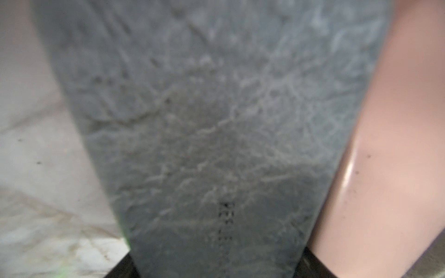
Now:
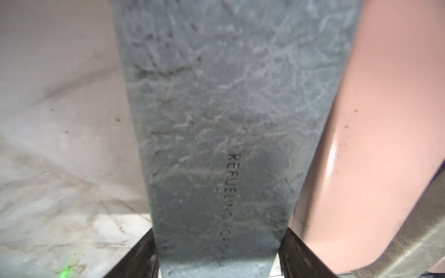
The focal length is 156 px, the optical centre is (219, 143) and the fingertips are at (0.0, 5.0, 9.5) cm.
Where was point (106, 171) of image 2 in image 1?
[86, 202]
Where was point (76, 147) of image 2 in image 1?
[51, 178]
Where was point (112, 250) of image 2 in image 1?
[98, 276]
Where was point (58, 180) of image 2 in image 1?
[34, 211]
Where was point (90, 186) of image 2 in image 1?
[70, 217]
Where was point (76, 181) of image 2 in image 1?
[53, 212]
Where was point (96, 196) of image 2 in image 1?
[77, 226]
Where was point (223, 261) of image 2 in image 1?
out of view
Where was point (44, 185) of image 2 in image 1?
[18, 216]
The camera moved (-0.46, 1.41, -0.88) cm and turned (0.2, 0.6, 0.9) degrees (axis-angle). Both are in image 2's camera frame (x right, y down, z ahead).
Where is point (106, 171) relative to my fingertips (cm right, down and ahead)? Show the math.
Same point in image 1: (86, 202)
Lens distortion: small
Corrected for the turn = (86, 202) rotated by (-0.2, -0.6, -0.9) degrees = (84, 205)
Disparity in y = 205 - 171 = 34 px
Pixels from centre = 205 - 143 = 62 px
Depth = (focal length * move down - pixels from centre * move ahead) / disparity = (156 * 1.41 - 62 * (-0.88)) / 34 = (219.96 - (-54.56)) / 34 = 274.52 / 34 = 8.1 cm
Right of the camera = (x - centre x) * depth / focal length = (106 - 219) * 8.1 / 156 = -5.9 cm
Down from the camera = (y - centre y) * depth / focal length = (171 - 143) * 8.1 / 156 = 1.5 cm
From the fingertips = (right, down, depth) - fingertips = (-5.9, 1.5, 8.1) - (0.0, 5.0, 9.5) = (-5.9, -3.5, -1.4) cm
Would closing now pinch that exact spot? no
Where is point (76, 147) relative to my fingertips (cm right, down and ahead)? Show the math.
Same point in image 1: (51, 178)
Lens distortion: small
Corrected for the turn = (51, 178) rotated by (-0.2, -0.6, -0.9) degrees = (48, 182)
Disparity in y = 182 - 147 = 35 px
Pixels from centre = 182 - 143 = 39 px
Depth = (focal length * move down - pixels from centre * move ahead) / disparity = (156 * 1.41 - 39 * (-0.88)) / 35 = (219.96 - (-34.32)) / 35 = 254.28 / 35 = 7.3 cm
Right of the camera = (x - centre x) * depth / focal length = (76 - 219) * 7.3 / 156 = -6.7 cm
Down from the camera = (y - centre y) * depth / focal length = (147 - 143) * 7.3 / 156 = 0.2 cm
From the fingertips = (right, down, depth) - fingertips = (-6.7, 0.2, 7.3) - (0.0, 5.0, 9.5) = (-6.7, -4.8, -2.2) cm
Would closing now pinch that exact spot? no
